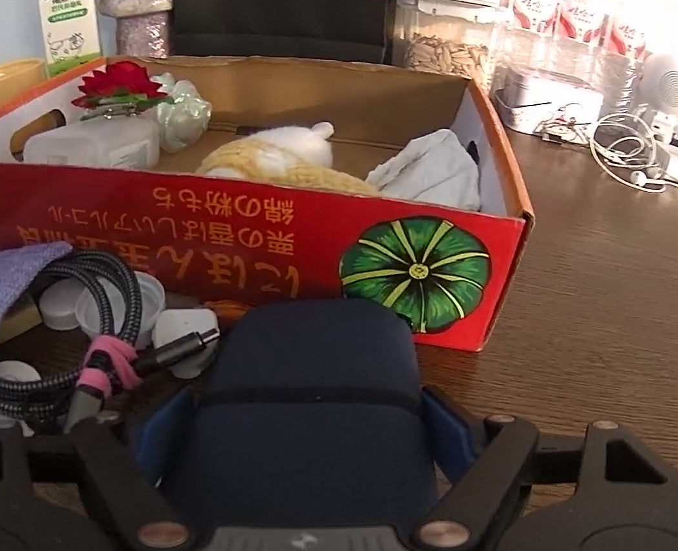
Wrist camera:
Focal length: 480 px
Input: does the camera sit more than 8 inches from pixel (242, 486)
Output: no
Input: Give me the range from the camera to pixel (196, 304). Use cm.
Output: 21.1 centimeters
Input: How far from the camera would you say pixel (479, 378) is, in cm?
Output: 20.1 centimeters
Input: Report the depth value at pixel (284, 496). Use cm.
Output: 9.6 centimeters
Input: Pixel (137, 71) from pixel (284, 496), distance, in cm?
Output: 29.3 centimeters
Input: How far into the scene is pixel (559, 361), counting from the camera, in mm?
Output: 213 millimeters
